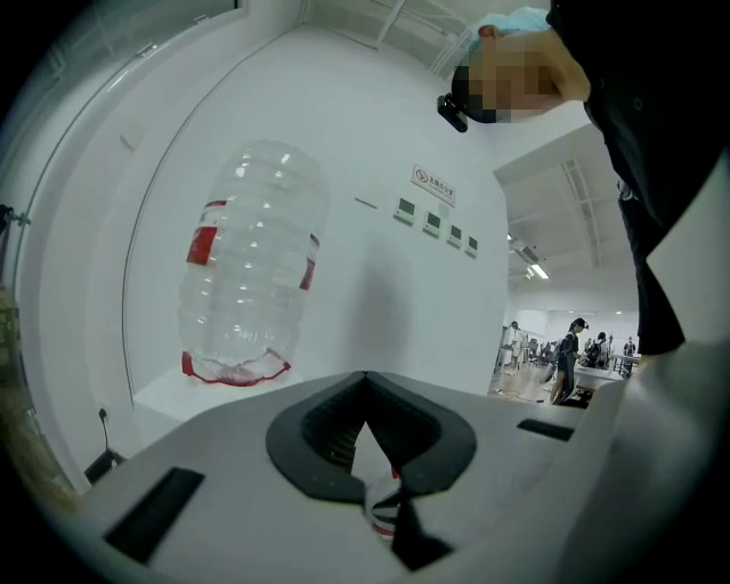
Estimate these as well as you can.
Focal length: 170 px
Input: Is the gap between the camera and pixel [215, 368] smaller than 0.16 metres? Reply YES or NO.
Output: NO
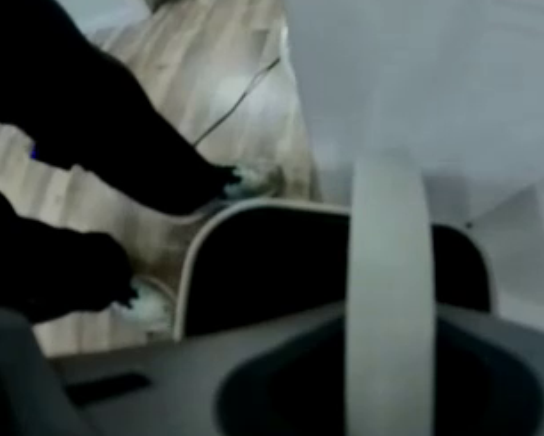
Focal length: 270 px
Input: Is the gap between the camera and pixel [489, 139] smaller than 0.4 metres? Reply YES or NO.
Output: YES
